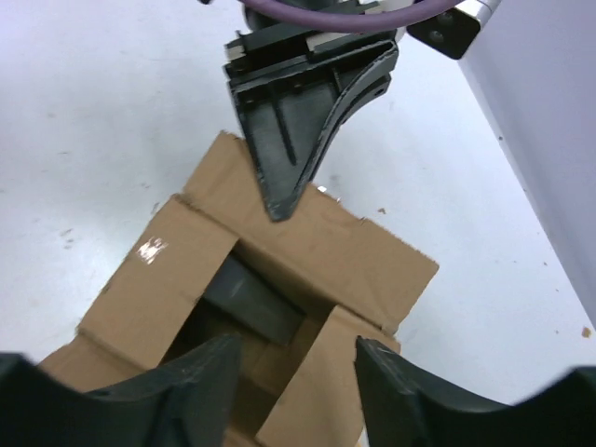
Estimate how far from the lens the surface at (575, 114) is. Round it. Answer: 45 cm.
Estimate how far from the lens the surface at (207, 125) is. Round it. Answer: 45 cm.
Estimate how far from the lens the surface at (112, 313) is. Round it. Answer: 20 cm.
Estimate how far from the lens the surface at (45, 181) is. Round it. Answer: 41 cm.
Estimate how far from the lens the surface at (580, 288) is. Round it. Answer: 49 cm.
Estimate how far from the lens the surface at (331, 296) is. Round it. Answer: 22 cm.
